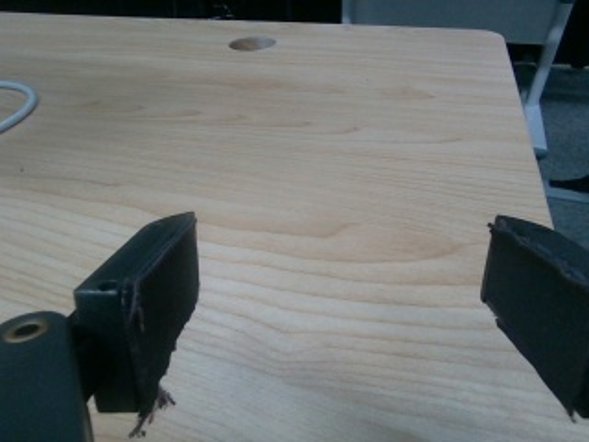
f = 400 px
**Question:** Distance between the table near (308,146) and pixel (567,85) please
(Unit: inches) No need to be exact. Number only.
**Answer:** 77

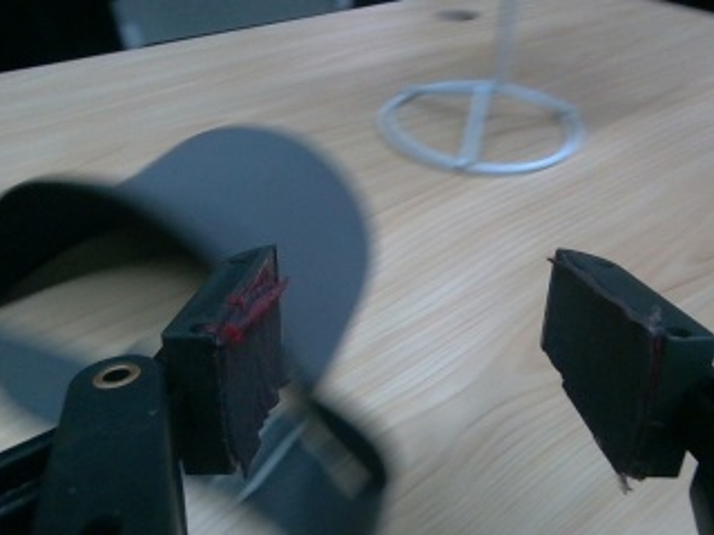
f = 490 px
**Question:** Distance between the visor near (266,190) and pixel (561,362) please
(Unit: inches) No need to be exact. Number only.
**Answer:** 7

